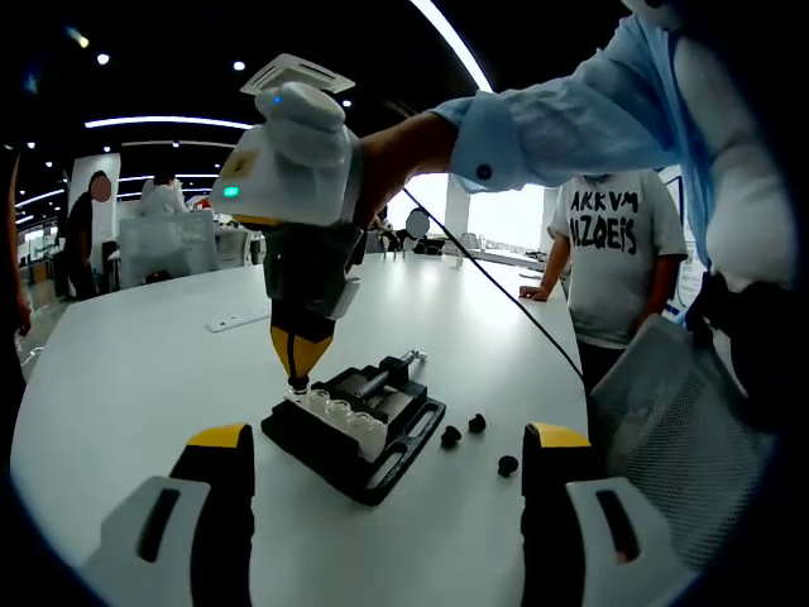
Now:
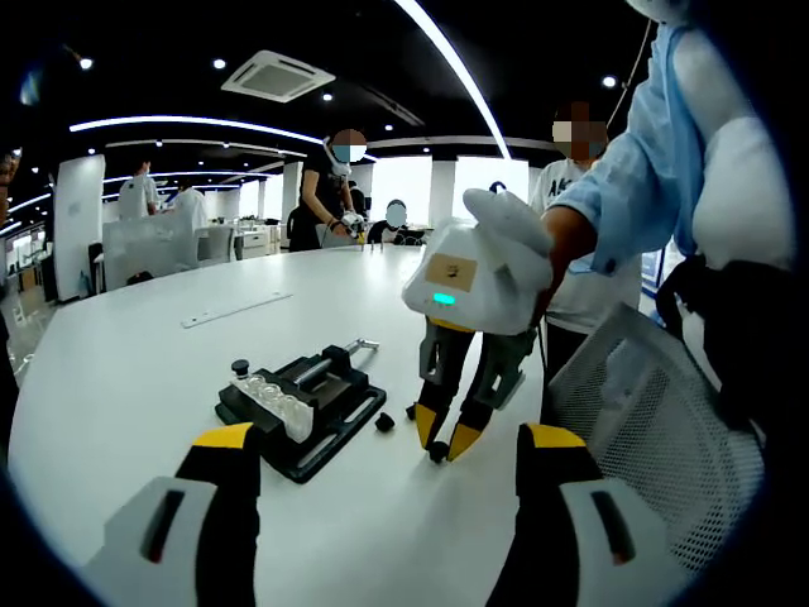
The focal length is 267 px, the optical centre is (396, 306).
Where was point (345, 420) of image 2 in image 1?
[409, 435]
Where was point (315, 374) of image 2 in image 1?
[375, 388]
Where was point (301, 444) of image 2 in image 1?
[372, 464]
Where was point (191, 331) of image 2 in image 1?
[220, 336]
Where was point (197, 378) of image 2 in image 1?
[233, 389]
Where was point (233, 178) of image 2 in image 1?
hidden
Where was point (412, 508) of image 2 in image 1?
[490, 521]
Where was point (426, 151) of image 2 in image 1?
hidden
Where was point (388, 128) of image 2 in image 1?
hidden
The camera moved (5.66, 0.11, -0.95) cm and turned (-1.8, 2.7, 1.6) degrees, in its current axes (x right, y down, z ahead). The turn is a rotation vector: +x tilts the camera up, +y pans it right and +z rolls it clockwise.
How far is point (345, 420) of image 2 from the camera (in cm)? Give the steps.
In image 1: (409, 435)
Lens distortion: too large to triangulate
Depth by eye ≈ 25.0 cm
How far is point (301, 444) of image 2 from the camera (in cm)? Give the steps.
In image 1: (372, 464)
Lens distortion: too large to triangulate
Depth by eye ≈ 20.1 cm
